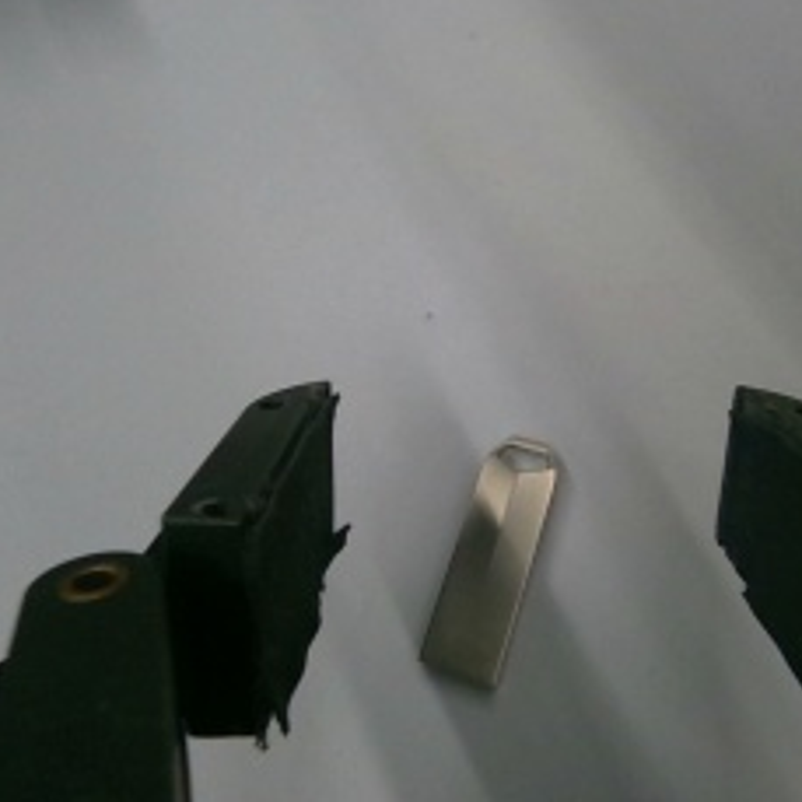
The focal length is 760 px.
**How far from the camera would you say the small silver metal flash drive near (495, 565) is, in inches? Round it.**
5 inches or so.

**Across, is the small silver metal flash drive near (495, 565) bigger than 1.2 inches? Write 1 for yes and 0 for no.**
0

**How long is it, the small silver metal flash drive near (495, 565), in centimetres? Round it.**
Probably 4 centimetres.

